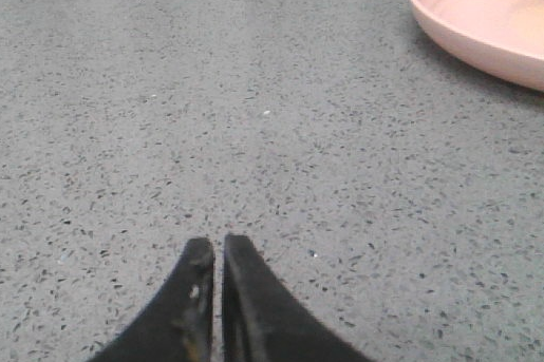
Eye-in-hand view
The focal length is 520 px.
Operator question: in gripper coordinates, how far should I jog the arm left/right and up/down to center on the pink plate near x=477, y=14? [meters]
Go 0.169 m right and 0.037 m up.

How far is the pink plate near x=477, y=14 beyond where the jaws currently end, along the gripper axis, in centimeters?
Still 23.9 cm.

